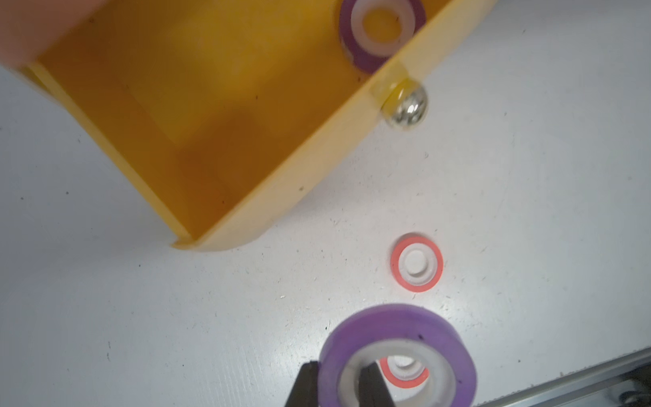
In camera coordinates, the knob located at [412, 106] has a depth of 0.142 m.
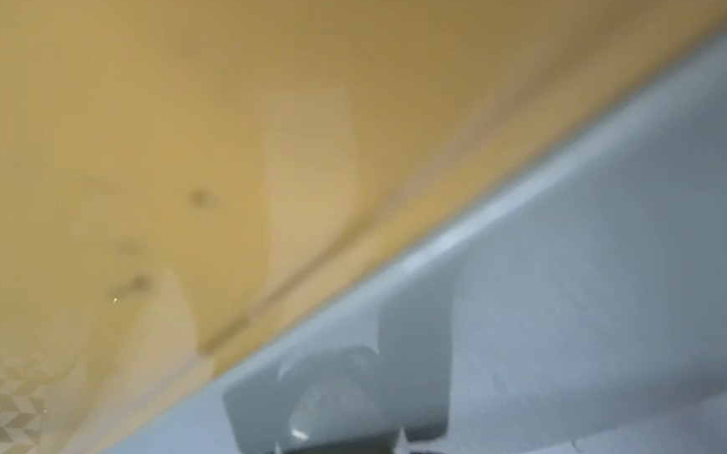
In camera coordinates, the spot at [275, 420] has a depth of 0.086 m.
